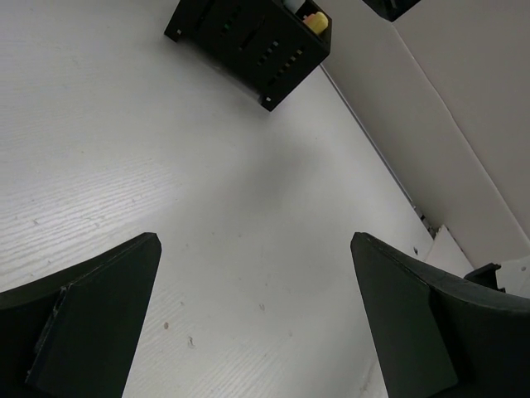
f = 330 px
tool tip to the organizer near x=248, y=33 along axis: 36 cm
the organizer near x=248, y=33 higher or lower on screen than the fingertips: higher
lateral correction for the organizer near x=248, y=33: left
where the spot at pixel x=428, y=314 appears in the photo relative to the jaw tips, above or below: below
